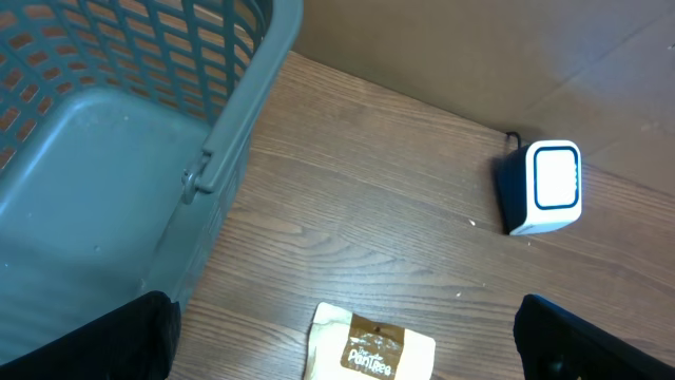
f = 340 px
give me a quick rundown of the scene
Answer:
A blue-green plastic basket sits on the left of a wood-look surface, with a white and brown packet near the bottom and a small dark blue and white boxy item at the upper right. Two black gripper fingers come in from the bottom corners. A plain brownish surface runs along the top right.
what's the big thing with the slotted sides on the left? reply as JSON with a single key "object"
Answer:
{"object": "plastic basket"}
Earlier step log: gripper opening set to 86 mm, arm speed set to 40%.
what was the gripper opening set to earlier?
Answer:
The gripper opening was set to 86 mm.
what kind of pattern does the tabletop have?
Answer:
brown wood grain
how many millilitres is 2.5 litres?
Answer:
2.5 litres is 2500 millilitres.
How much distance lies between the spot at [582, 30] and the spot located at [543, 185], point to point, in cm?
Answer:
The distance is about 19.0 centimetres.
